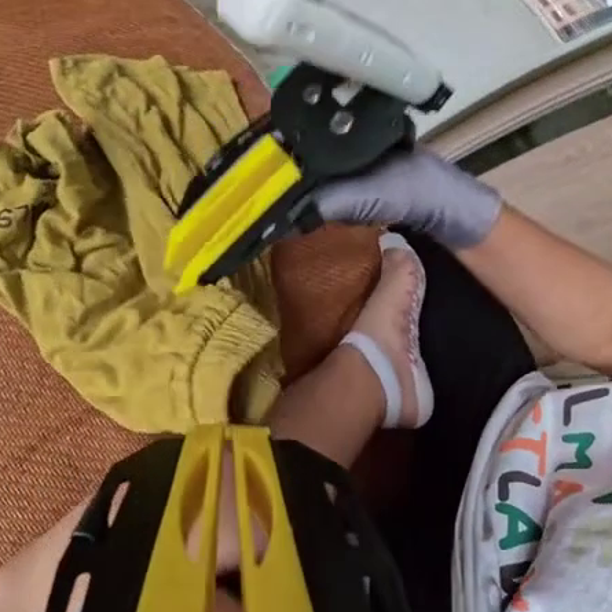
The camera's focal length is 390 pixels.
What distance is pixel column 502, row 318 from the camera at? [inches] 34.9
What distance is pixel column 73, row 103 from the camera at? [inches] 22.4
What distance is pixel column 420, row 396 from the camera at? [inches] 27.6
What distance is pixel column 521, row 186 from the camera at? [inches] 64.0
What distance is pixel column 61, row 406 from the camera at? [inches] 16.3
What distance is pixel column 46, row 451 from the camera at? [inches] 15.1
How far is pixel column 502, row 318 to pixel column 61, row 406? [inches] 35.9
